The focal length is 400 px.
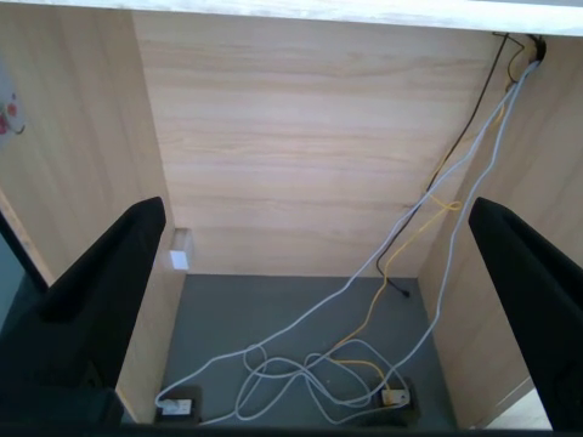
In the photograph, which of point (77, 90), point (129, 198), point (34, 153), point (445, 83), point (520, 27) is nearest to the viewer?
point (520, 27)

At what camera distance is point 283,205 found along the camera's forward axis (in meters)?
1.040

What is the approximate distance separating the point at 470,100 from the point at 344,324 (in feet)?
2.178

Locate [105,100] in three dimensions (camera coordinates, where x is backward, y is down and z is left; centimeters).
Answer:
(-61.3, -17.8, 28.1)

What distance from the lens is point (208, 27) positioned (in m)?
0.732

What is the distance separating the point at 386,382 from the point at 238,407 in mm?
387

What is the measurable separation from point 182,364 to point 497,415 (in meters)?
0.753

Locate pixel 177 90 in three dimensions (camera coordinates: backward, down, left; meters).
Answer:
(-0.812, -0.255, 0.226)

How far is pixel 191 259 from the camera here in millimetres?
1093

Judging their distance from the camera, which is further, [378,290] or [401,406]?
[378,290]

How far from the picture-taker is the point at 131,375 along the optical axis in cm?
79.9

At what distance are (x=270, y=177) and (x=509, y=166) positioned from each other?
51.9 cm

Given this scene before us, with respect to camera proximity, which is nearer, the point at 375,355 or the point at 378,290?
the point at 375,355

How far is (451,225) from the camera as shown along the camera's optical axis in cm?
105.6

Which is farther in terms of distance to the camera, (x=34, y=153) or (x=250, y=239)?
(x=250, y=239)

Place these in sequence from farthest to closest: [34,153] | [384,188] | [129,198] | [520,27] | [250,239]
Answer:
[250,239] → [384,188] → [129,198] → [34,153] → [520,27]

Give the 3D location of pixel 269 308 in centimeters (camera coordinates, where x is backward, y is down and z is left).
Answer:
(-116.3, 26.4, 6.3)

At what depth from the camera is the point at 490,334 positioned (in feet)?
2.866

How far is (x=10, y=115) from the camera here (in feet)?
1.303

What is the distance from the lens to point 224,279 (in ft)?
3.993

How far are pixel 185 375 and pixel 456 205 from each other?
823mm

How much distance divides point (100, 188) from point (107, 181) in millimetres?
28

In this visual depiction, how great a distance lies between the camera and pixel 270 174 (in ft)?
3.177
